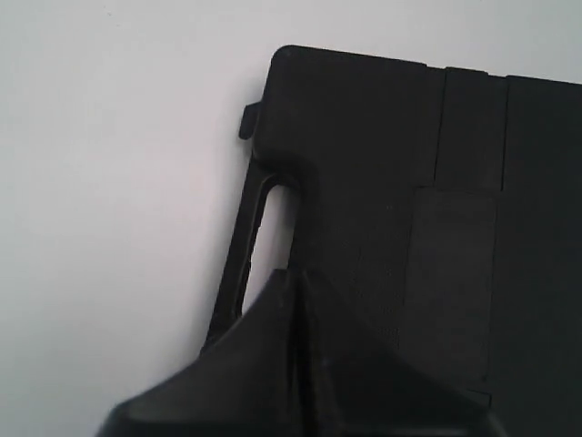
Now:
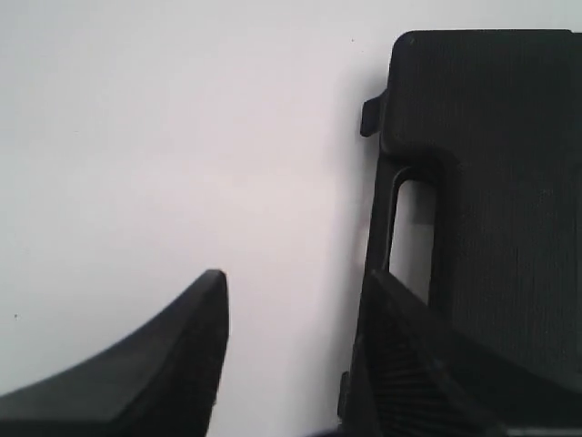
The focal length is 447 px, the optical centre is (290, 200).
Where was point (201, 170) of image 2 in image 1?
out of view
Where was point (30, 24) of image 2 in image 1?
out of view
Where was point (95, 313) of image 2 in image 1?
out of view
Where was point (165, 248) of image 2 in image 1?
out of view
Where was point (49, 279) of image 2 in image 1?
out of view
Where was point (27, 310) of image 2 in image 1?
out of view
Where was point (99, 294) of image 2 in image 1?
out of view
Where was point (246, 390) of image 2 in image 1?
out of view
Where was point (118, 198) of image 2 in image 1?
out of view
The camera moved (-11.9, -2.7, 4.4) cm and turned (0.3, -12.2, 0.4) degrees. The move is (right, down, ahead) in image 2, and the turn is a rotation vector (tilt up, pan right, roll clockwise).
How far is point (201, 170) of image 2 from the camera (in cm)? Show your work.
Match in image 1: out of view, so can't triangulate
Depth ≈ 35.3 cm
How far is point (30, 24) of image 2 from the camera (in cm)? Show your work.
Match in image 1: out of view, so can't triangulate
Depth ≈ 43.8 cm
